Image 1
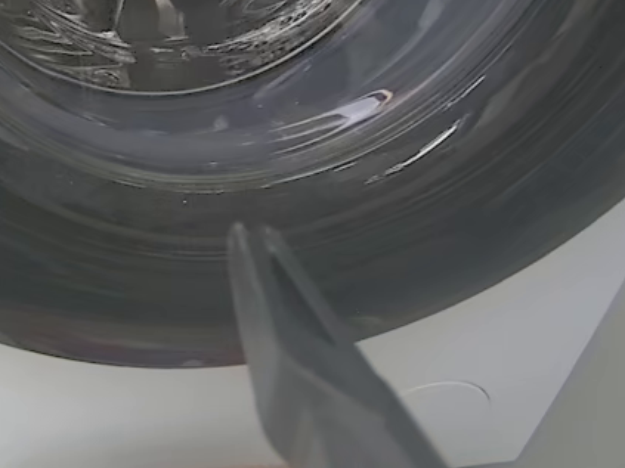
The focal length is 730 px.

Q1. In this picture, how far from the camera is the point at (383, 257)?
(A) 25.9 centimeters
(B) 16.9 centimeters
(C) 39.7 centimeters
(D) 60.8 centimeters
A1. C

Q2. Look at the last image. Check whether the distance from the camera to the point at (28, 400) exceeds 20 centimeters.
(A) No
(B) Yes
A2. B

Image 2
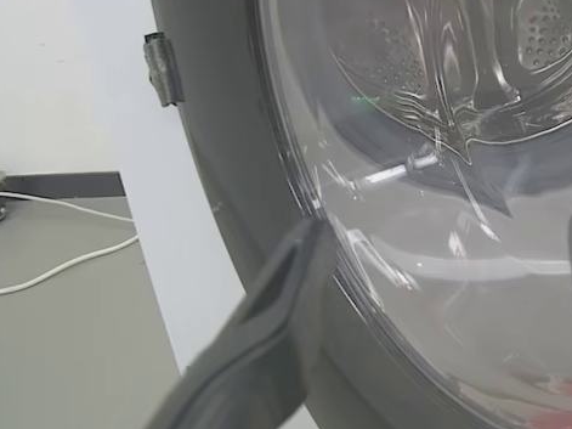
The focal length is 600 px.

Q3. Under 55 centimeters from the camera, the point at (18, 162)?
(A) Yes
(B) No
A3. B

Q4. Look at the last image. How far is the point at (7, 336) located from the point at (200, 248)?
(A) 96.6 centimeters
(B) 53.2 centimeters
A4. B

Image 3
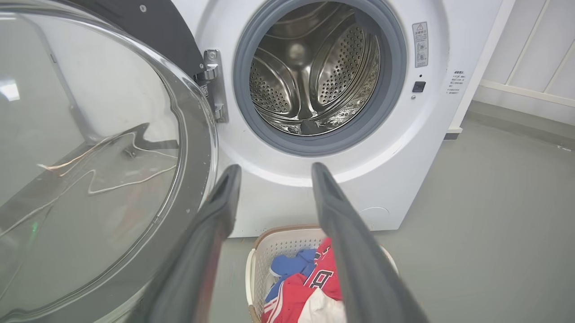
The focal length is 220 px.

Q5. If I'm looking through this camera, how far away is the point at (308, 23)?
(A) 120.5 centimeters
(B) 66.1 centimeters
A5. B

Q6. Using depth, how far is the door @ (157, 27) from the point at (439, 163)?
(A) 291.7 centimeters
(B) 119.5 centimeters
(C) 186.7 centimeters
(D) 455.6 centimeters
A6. B

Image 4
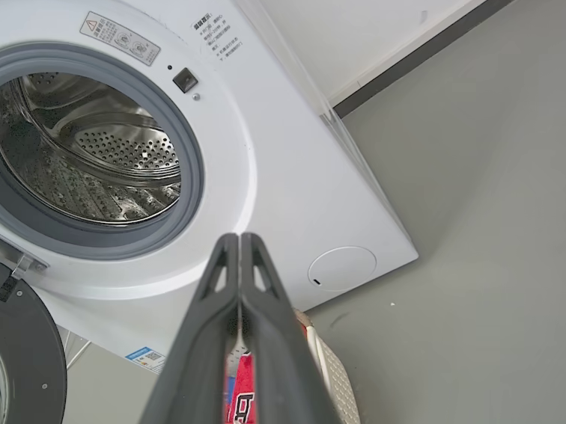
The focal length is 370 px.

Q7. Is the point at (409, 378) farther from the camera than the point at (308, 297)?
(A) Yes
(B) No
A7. B

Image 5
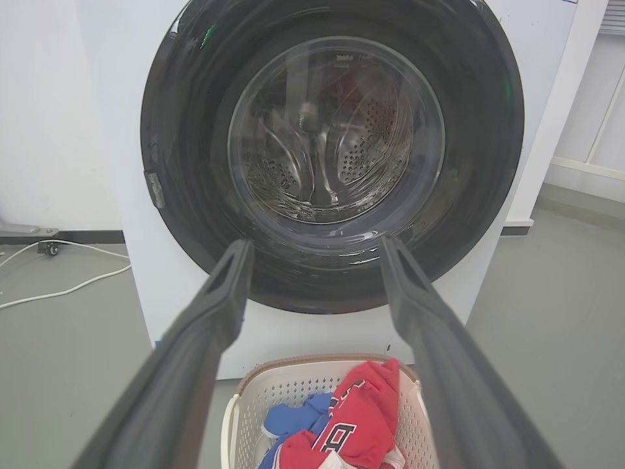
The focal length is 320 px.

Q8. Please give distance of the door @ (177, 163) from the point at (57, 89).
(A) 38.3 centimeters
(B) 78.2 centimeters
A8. B

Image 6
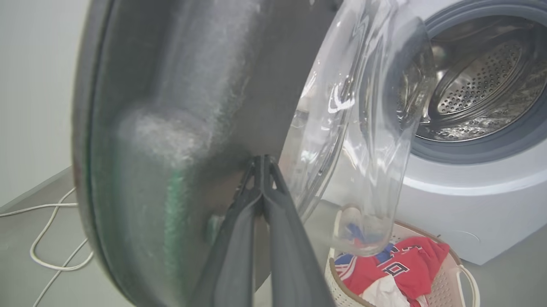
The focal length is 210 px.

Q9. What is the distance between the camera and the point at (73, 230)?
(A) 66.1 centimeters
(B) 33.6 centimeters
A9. A

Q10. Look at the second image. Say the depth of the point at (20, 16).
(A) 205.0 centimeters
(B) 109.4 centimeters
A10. B

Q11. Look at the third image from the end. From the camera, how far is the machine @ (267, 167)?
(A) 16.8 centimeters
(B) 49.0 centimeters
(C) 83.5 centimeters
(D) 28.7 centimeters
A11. B

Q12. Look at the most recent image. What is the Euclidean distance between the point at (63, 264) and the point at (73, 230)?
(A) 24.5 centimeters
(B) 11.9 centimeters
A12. B

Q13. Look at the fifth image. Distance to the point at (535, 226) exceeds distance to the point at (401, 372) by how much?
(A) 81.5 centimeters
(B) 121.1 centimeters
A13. A

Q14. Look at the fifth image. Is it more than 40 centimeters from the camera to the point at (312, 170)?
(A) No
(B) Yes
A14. B

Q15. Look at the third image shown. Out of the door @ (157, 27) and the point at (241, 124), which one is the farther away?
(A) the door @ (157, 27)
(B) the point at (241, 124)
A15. B

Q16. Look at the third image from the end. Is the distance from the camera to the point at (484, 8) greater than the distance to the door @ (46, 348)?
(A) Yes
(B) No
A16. A

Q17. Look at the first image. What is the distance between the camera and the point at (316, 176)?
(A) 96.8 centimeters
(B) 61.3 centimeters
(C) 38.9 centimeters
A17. C

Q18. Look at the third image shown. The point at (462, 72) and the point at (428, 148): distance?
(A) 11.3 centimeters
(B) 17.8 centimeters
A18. B

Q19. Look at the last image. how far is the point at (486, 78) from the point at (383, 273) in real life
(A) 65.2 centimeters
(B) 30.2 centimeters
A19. A

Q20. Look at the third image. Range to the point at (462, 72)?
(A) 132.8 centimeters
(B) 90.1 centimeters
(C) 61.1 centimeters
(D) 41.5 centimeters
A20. D

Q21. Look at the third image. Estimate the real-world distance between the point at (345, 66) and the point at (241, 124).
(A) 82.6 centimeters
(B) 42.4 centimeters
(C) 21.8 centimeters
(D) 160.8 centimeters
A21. B

